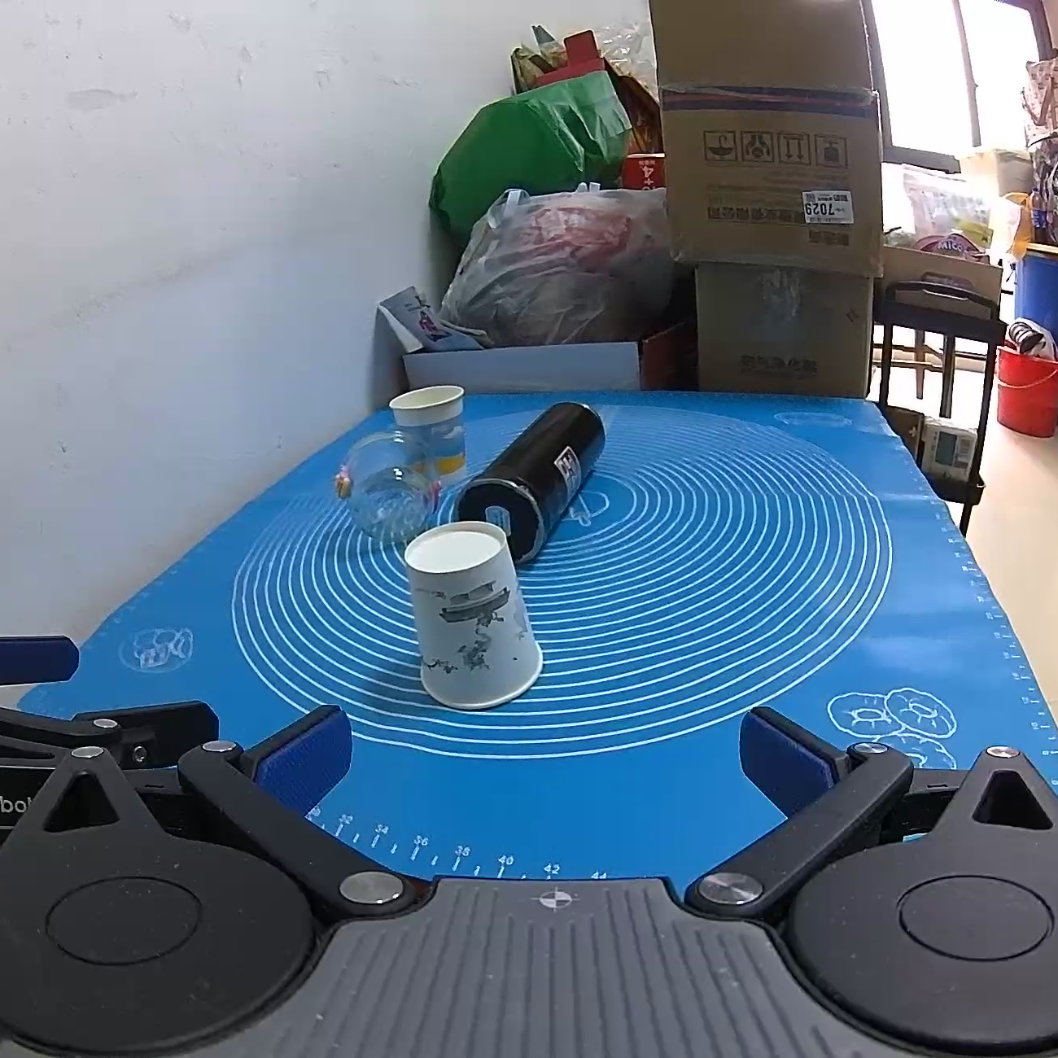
Q: How long is the printed paper cup, as best you can tell?
a: 0.259 m
b: 0.091 m
c: 0.154 m
d: 0.054 m
A: b
Q: The printed paper cup — how wide is it in reality?
a: 0.110 m
b: 0.053 m
A: b
Q: If you measured from the camera, would the printed paper cup or the blue mat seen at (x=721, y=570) be closer?
a: the blue mat
b: the printed paper cup
A: b
Q: Depth of the black bottle from the viewer?
a: 1.136 m
b: 0.393 m
c: 0.560 m
d: 0.798 m
A: b
